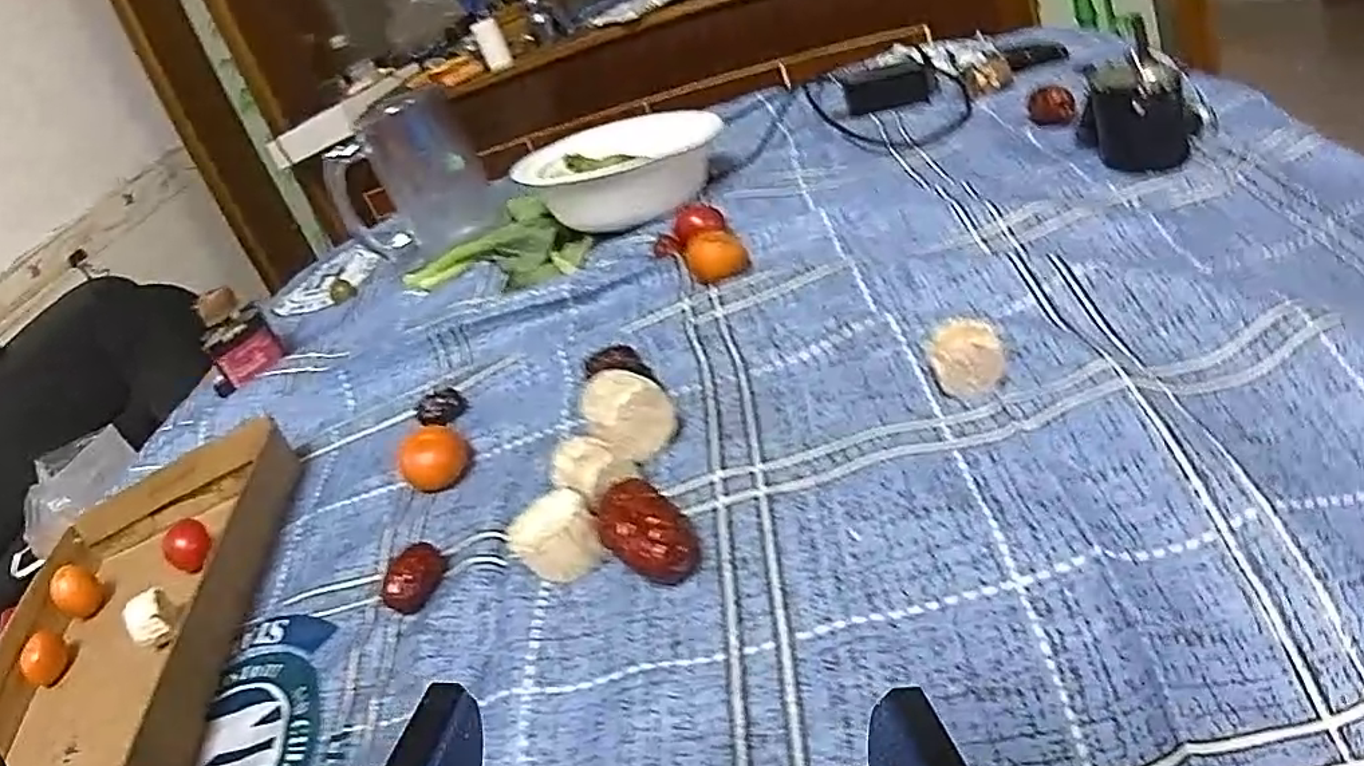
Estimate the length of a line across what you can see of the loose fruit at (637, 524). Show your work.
Real span ≈ 4.2 cm
Endpoints: (605, 494), (691, 575)
Span in the image = √((691 − 605)² + (575 − 494)²) = 118 px
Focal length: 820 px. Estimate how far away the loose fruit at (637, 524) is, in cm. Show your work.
Depth = focal length × real span ÷ span in the image = 820 × 4.2 ÷ 118 = 29.2 cm
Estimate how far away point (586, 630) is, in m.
0.278
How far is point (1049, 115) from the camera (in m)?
0.465
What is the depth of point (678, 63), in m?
1.007
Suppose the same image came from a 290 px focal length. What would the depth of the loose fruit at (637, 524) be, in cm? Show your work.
Depth = focal length × real span ÷ span in the image = 290 × 4.2 ÷ 118 = 10.3 cm
